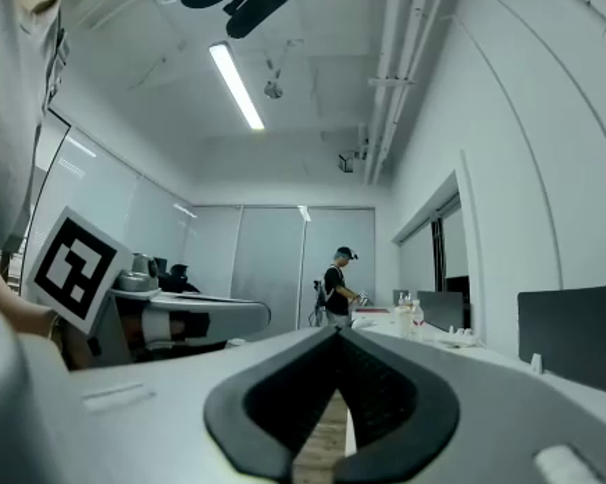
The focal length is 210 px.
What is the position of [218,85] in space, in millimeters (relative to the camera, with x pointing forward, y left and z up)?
(2615, 1344, 2284)

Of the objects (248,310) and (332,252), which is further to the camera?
(332,252)

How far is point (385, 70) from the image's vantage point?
136.8cm

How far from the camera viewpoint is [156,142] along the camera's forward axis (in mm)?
3223

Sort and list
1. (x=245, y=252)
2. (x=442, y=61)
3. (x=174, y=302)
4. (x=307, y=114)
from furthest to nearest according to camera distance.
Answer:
1. (x=245, y=252)
2. (x=307, y=114)
3. (x=442, y=61)
4. (x=174, y=302)

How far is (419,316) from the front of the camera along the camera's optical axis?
34.60 inches

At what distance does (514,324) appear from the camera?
57.2 centimetres

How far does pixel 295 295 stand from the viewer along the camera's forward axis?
11.161 ft

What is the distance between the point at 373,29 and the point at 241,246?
3.686m

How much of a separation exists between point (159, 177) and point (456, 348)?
4523mm

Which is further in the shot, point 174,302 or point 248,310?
point 248,310

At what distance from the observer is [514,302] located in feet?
1.931

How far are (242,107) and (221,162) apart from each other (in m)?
2.169

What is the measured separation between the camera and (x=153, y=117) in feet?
9.957

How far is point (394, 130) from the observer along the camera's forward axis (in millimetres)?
2078

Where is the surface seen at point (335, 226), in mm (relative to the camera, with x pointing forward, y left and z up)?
(3493, -547, 269)

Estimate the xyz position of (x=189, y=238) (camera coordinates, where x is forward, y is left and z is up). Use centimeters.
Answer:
(402.6, 225.3, 4.3)

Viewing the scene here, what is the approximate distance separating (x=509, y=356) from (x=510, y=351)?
28 mm

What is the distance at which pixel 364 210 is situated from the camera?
3.443m

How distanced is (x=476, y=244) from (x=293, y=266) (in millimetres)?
2855

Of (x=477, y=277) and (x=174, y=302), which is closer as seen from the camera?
(x=174, y=302)

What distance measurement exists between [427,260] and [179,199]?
4370 millimetres

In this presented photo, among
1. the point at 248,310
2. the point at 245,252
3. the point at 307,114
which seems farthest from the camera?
the point at 245,252
